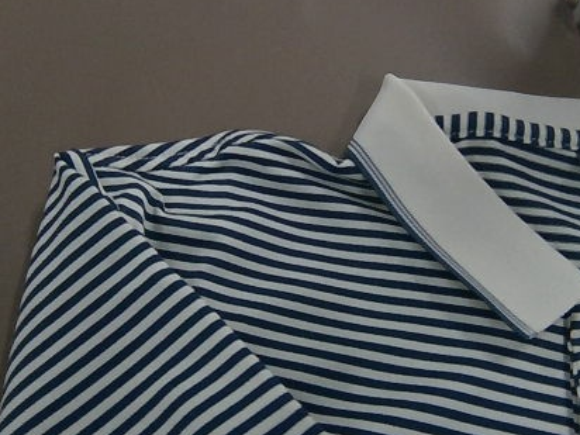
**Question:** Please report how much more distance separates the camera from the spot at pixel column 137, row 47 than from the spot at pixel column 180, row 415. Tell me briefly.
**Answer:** 104 mm.

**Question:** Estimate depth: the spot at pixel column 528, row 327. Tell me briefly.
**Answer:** That's 226 mm.

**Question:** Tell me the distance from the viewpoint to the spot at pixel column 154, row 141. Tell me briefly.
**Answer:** Roughly 271 mm from the viewpoint.

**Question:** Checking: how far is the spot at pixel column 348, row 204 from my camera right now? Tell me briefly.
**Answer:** About 255 mm from the camera.

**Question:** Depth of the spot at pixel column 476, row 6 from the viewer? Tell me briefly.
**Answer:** Close to 315 mm.

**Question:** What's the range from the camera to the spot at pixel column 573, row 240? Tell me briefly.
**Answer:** 254 mm from the camera.

